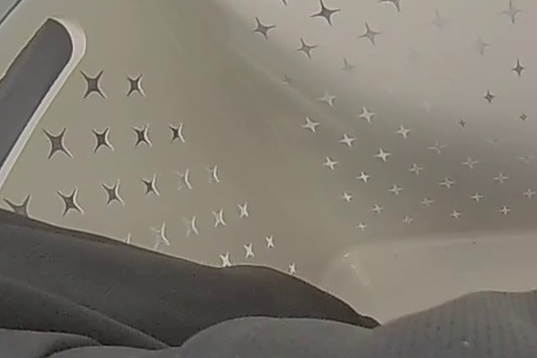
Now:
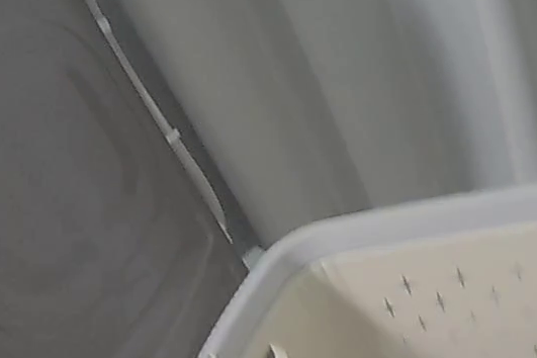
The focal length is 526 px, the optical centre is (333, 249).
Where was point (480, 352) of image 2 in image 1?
[365, 35]
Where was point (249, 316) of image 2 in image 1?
out of view
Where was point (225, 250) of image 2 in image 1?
hidden
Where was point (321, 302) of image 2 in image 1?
out of view
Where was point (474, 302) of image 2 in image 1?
out of view
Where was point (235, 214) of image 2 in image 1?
out of view
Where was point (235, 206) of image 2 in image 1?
out of view
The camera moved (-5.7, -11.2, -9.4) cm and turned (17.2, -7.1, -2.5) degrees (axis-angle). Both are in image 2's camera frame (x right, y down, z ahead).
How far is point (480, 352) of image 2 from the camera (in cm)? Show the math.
Match in image 1: (365, 35)
Lens distortion: too large to triangulate
Estimated depth ~ 40.2 cm
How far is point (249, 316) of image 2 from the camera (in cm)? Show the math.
Match in image 1: out of view, so can't triangulate
Estimated depth ~ 34.2 cm
